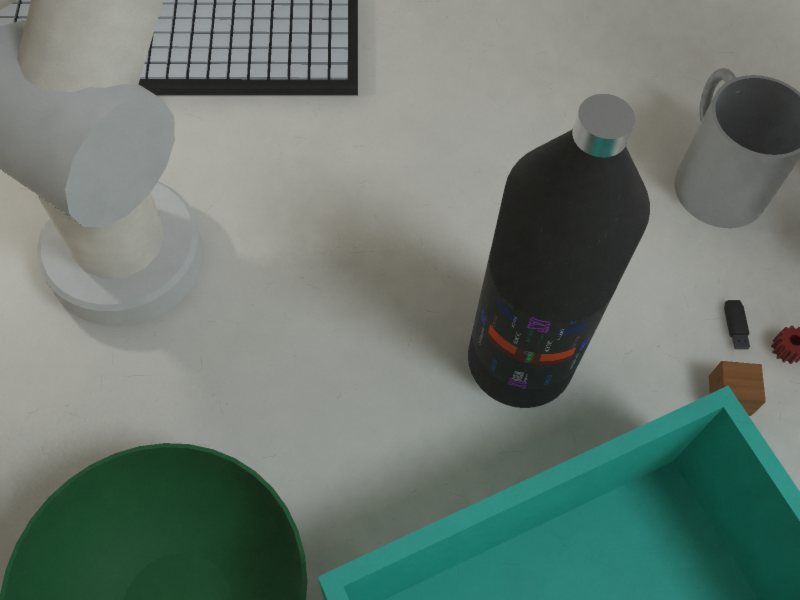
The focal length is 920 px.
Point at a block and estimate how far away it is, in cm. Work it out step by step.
Position in the image: (740, 383)
Opposite edges: (709, 385), (764, 390)
Size in the image = √((764 − 709)² + (390 − 385)²) = 55 px
Physical size ≈ 4.2 cm
Distance from the camera = focal length × physical size ÷ size in the image = 920 × 4.2 ÷ 55 = 70.3 cm
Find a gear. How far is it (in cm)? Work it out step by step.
Position in the image: (787, 345)
Opposite edges: (785, 327), (785, 361)
Size in the image = 361 − 327 = 34 px
Physical size ≈ 2.8 cm
Distance from the camera = focal length × physical size ÷ size in the image = 920 × 2.8 ÷ 34 = 75.8 cm
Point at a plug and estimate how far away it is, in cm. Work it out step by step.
Position in the image: (737, 324)
Opposite edges: (732, 300), (742, 348)
Size in the image = √((742 − 732)² + (348 − 300)²) = 49 px
Physical size ≈ 4.2 cm
Distance from the camera = focal length × physical size ÷ size in the image = 920 × 4.2 ÷ 49 = 78.9 cm
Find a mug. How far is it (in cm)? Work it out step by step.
Position in the image: (729, 169)
Opposite edges: (718, 226), (766, 77)
Size in the image = √((766 − 718)² + (226 − 77)²) = 157 px
Physical size ≈ 13.2 cm
Distance from the camera = focal length × physical size ÷ size in the image = 920 × 13.2 ÷ 157 = 77.4 cm
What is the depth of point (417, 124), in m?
0.87
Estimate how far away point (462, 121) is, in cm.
87.2
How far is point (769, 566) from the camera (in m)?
0.64
